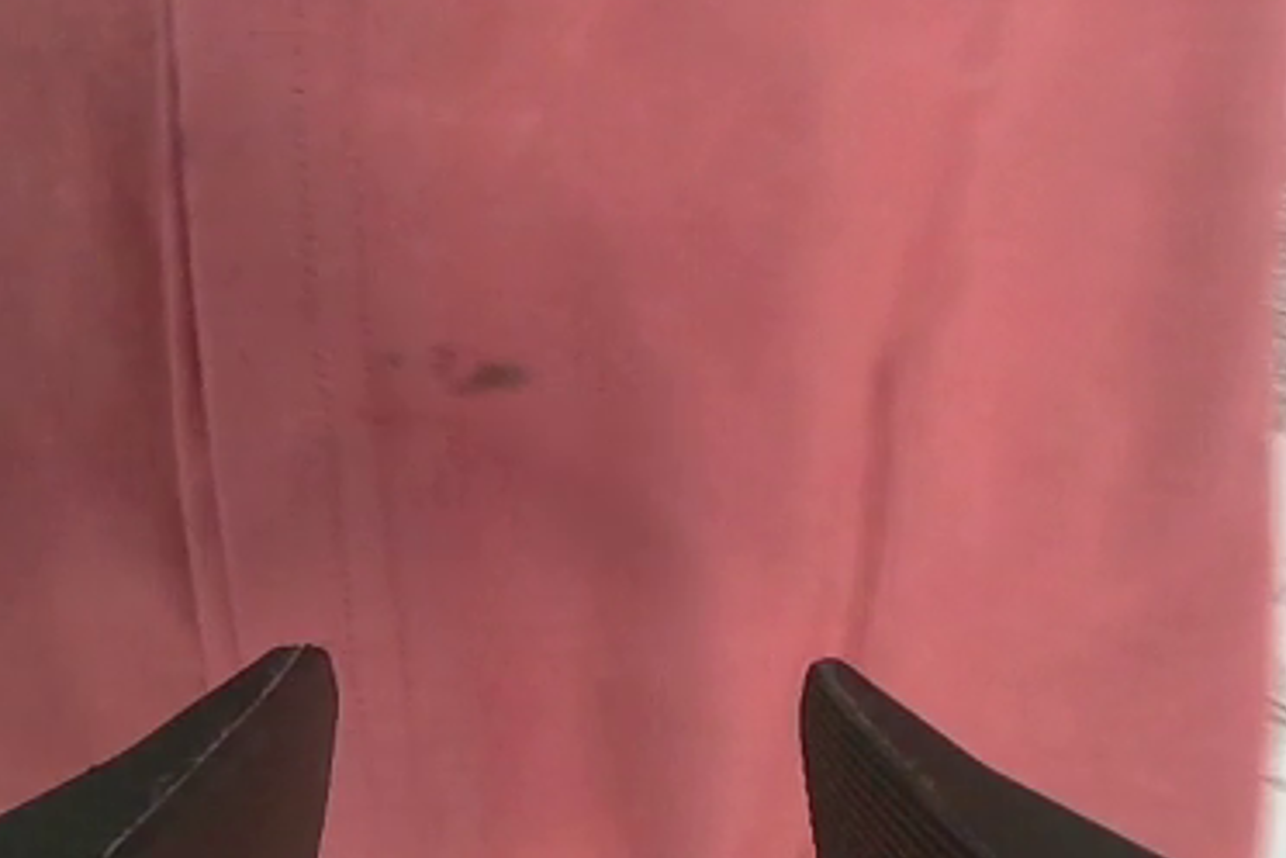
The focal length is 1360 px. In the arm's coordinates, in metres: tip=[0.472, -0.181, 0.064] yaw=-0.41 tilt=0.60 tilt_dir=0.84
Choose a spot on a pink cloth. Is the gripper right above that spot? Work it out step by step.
Pink cloth: at (582, 202)
Going straight down, the gripper lands at: (490, 550)
Gap right in the picture ≈ 0.013 m
Gap up in the picture ≈ 0.048 m
Picture right, in the arm's axes = (cos(yaw), sin(yaw)) = (cos(-0.41), sin(-0.41)) = (0.917, -0.399)
Picture up, in the arm's axes = (-sin(yaw), cos(yaw)) = (0.399, 0.917)
Move = gap right × picture right + gap up × picture up = 0.013 × (0.917, -0.399) + 0.048 × (0.399, 0.917) = (0.031, 0.039) m
Target = tip + move = (0.472, -0.181) + (0.031, 0.039) = (0.503, -0.142) m
Distance to move = √(0.031² + 0.039²) = 0.050 m
Lined up (within 0.02 m)? 0.050 ≥ 0.02, so no
